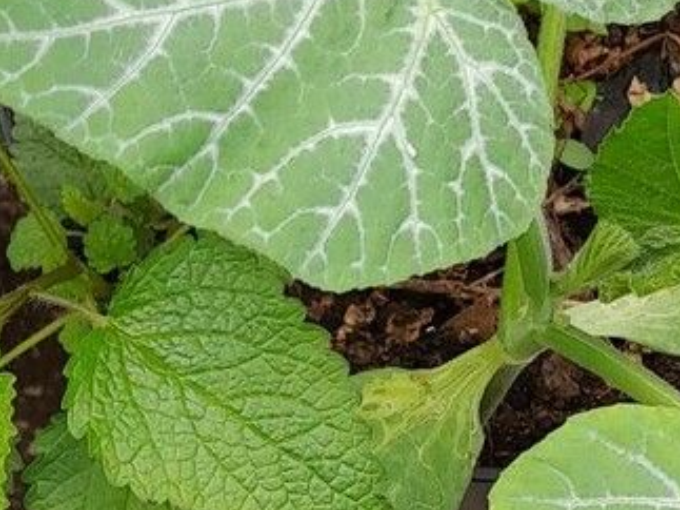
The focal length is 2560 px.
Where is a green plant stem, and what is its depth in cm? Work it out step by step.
Position in the image: (535, 241)
Edges: (518, 355), (556, 9)
Span in the image = √((556 - 518)² + (355 - 9)²) = 348 px
True span ≈ 10.7 cm
Depth = focal length × true span / span in the image = 2560 × 10.7 / 348 = 78.7 cm
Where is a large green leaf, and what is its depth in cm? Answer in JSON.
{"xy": [222, 397], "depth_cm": 74.6}
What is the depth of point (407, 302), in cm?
89.5
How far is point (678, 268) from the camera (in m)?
0.761
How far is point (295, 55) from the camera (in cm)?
68.4
